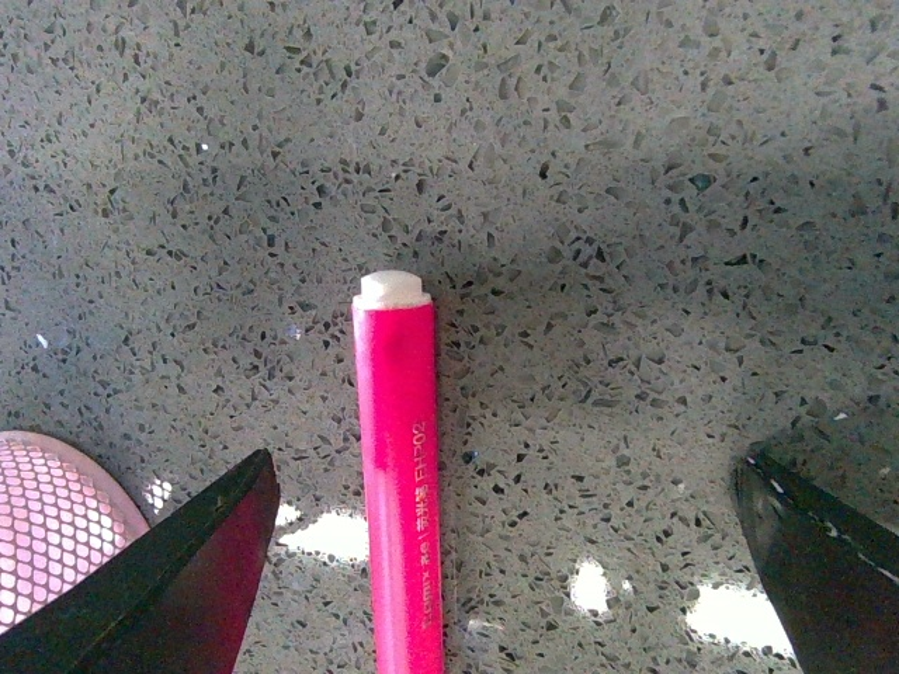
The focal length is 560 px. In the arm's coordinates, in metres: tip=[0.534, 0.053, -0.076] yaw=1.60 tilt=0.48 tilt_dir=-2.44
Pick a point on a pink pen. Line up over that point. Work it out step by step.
Pink pen: at (391, 309)
Going straight down, the gripper lands at: (510, 443)
Gap right in the picture ≈ -0.020 m
Gap up in the picture ≈ 0.028 m
Picture right, in the arm's axes = (cos(yaw), sin(yaw)) = (cos(1.60), sin(1.60)) = (-0.029, 1.000)
Picture up, in the arm's axes = (-sin(yaw), cos(yaw)) = (-1.000, -0.029)
Move = gap right × picture right + gap up × picture up = -0.020 × (-0.029, 1.000) + 0.028 × (-1.000, -0.029) = (-0.027, -0.021) m
New position = tip + move = (0.534, 0.053) + (-0.027, -0.021) = (0.507, 0.032) m
Length of the move = √((-0.027)² + (-0.021)²) = 0.034 m
Lined up already (within 0.02 m)? 0.034 ≥ 0.02, so no
